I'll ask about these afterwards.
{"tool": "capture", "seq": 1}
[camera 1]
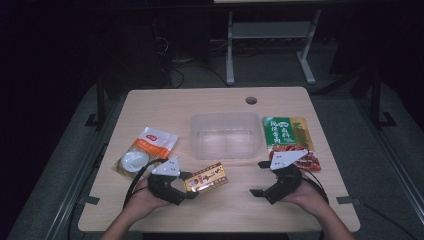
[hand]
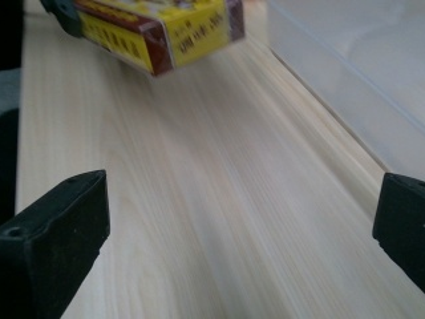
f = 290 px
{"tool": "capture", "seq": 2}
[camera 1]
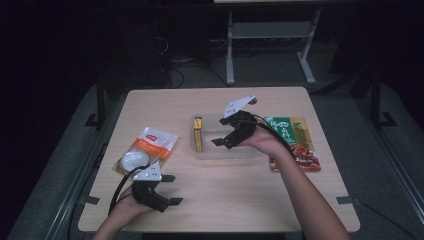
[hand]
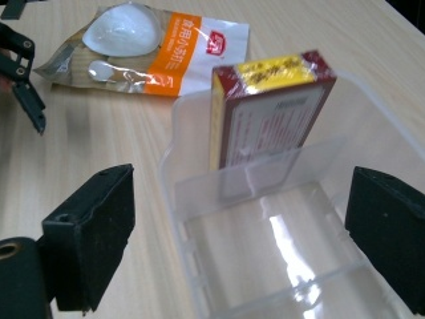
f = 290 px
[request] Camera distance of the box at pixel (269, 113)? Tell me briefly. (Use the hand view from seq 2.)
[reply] Roughly 15.3 centimetres from the viewpoint.
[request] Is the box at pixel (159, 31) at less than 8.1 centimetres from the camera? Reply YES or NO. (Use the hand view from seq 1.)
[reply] NO
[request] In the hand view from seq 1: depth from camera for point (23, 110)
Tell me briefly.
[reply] 25.0 centimetres from the camera.
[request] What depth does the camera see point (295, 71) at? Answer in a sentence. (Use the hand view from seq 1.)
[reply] Point (295, 71) sits about 23.6 centimetres away.
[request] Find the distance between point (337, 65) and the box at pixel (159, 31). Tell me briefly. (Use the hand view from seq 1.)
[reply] Approximately 11.3 centimetres.
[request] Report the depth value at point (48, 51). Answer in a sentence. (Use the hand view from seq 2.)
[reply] The depth is 33.6 centimetres.
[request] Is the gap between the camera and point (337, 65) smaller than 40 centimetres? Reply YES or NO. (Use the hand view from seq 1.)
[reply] YES
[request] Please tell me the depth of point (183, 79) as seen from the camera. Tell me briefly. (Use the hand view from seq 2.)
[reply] 28.7 centimetres from the camera.
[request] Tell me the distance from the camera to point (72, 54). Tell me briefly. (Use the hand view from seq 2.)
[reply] 30.0 centimetres or so.
